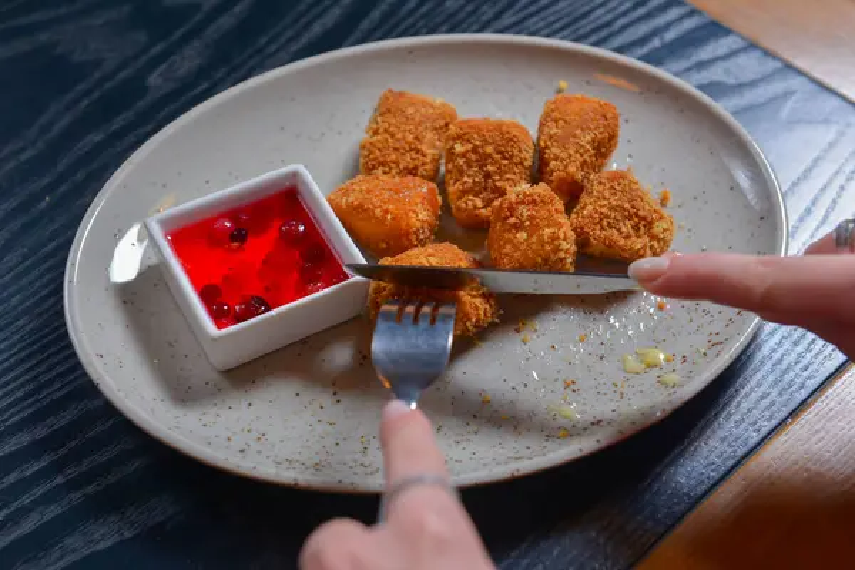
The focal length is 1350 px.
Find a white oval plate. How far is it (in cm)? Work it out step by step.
Location: (480, 378)
Endpoints: (70, 321), (783, 218)
Apparent size = √((783 − 70)² + (321 − 218)²) = 720 px
Real size ≈ 30.2 cm
Depth = focal length × real size / apparent size = 1350 × 30.2 / 720 = 56.6 cm
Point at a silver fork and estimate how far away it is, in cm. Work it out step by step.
Location: (412, 345)
Endpoints: (396, 396), (425, 302)
Apparent size = √((425 − 396)² + (396 − 302)²) = 98 px
Real size ≈ 3.9 cm
Depth = focal length × real size / apparent size = 1350 × 3.9 / 98 = 53.7 cm
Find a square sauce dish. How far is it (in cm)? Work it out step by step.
Location: (260, 265)
Endpoints: (163, 265), (362, 262)
Apparent size = √((362 − 163)² + (265 − 262)²) = 199 px
Real size ≈ 8.4 cm
Depth = focal length × real size / apparent size = 1350 × 8.4 / 199 = 57.0 cm
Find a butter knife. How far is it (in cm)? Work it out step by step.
Location: (499, 278)
Endpoints: (345, 267), (639, 287)
Apparent size = √((639 − 345)² + (287 − 267)²) = 295 px
Real size ≈ 11.8 cm
Depth = focal length × real size / apparent size = 1350 × 11.8 / 295 = 54.0 cm
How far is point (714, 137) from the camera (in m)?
0.61
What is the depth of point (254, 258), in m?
0.57
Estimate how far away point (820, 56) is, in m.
0.69
